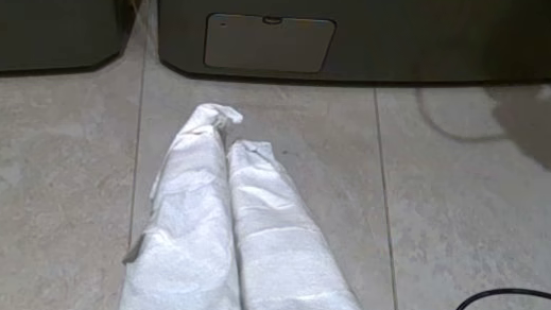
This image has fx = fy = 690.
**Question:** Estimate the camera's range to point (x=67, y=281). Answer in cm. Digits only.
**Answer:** 89.7

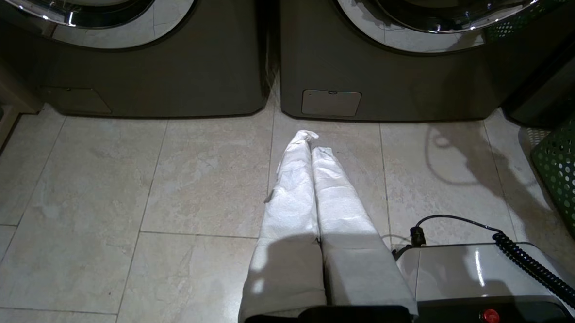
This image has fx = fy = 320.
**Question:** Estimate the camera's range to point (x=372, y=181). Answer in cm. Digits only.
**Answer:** 96.9

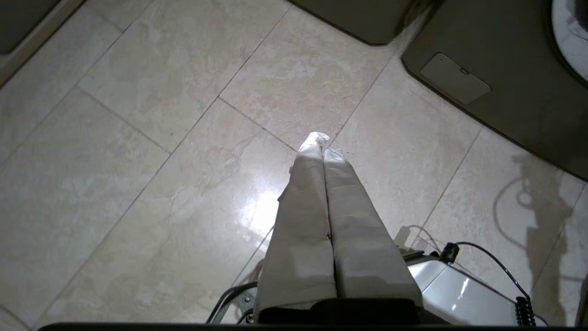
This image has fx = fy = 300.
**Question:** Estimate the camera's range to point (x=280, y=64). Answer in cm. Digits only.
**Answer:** 94.0

